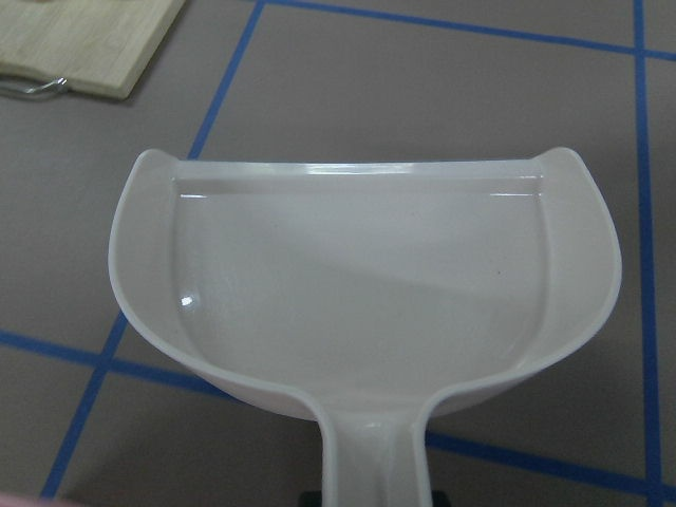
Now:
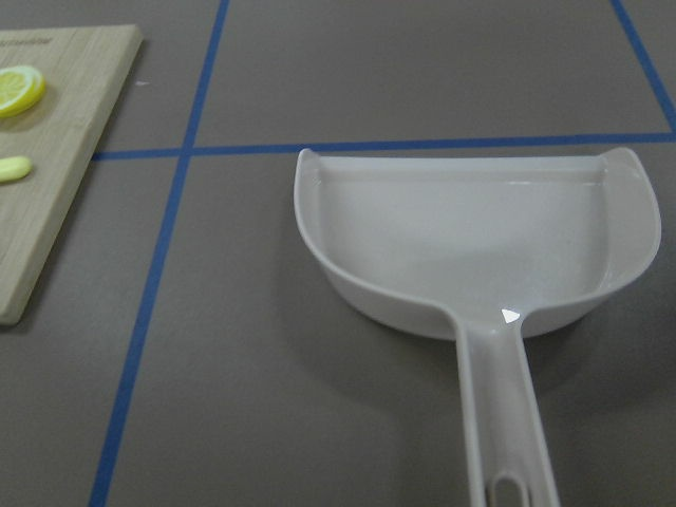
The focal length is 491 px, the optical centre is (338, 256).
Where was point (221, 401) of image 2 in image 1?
hidden
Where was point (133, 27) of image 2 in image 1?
out of view
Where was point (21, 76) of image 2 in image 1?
out of view
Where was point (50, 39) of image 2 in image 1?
out of view
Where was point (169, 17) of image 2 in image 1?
out of view
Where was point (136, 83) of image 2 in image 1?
out of view
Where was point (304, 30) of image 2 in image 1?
out of view
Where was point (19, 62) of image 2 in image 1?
out of view
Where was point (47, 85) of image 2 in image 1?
out of view
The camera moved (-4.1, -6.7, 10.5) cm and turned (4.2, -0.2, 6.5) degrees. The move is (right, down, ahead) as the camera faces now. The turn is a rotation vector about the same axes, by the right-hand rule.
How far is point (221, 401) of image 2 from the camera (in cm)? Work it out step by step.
In image 1: hidden, so can't triangulate
Depth ≈ 31.0 cm
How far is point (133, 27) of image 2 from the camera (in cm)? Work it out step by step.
In image 1: out of view, so can't triangulate
Depth ≈ 46.9 cm
